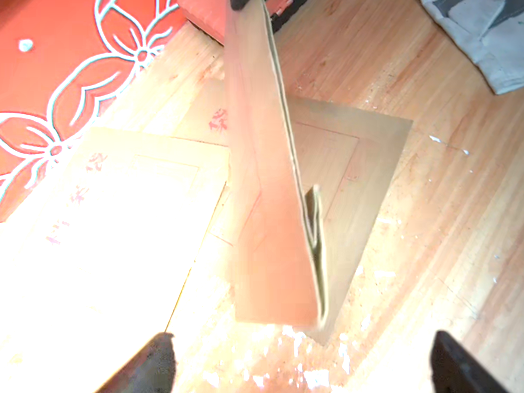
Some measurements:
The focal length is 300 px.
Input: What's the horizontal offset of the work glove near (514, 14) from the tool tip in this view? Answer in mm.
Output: right 252 millimeters
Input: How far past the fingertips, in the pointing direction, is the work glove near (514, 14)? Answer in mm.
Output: 331 millimeters
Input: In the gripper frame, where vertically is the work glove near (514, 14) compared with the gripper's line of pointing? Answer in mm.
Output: up 92 millimeters
